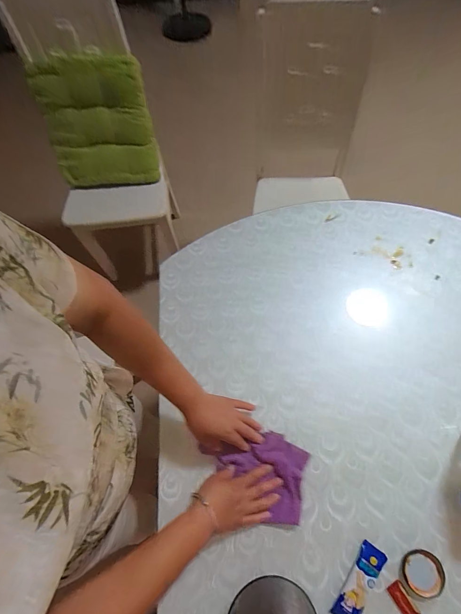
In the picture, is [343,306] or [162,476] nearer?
[162,476]

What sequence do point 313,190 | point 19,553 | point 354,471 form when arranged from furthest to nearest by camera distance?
point 313,190 > point 354,471 > point 19,553

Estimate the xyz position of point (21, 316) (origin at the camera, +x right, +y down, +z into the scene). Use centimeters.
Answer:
(-15.7, 1.0, 23.4)

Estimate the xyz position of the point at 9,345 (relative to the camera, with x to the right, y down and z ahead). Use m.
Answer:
(-0.165, 0.032, 0.229)

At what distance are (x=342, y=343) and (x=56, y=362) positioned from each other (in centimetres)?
53.9

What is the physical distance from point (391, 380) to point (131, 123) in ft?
4.275

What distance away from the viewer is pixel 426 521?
0.432 m

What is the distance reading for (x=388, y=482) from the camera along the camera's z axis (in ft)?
1.547

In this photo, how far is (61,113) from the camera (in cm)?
122.5

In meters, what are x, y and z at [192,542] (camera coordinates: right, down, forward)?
(-0.053, 0.334, 0.371)

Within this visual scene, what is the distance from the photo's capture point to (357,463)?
1.615ft

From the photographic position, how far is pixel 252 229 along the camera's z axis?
0.790 metres

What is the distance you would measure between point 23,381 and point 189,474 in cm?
39.6

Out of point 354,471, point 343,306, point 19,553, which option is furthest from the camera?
point 343,306

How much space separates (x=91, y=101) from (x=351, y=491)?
1.487 m

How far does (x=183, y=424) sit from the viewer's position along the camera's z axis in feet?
1.872

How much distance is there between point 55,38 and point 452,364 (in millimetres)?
1547

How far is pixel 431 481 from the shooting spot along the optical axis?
464 mm

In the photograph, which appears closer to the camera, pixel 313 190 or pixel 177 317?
pixel 177 317

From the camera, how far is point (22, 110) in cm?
118.0

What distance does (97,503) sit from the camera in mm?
335

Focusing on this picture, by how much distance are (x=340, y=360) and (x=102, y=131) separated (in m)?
1.274
